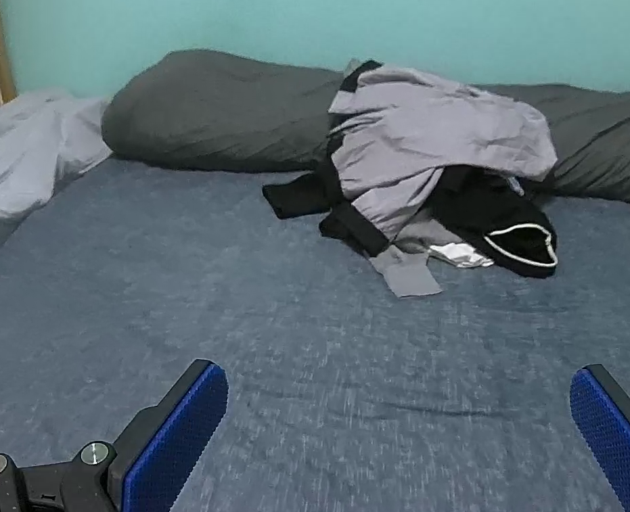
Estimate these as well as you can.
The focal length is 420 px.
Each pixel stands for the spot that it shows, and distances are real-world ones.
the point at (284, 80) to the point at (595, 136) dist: 77.9 centimeters
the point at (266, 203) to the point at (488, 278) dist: 46.3 centimeters
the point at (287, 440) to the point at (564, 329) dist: 42.7 centimeters
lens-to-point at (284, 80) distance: 97.7 centimeters
